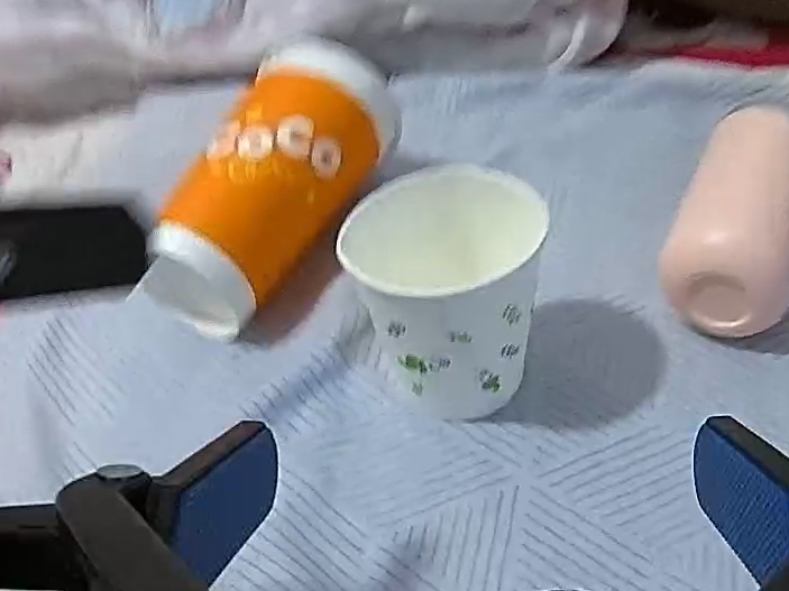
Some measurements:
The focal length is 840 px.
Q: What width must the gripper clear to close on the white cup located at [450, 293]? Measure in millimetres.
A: approx. 68 mm
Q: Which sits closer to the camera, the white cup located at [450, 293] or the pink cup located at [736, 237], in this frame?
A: the white cup
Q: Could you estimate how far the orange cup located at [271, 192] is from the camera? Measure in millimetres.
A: approx. 360 mm
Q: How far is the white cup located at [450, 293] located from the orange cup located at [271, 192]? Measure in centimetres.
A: approx. 12.7 cm
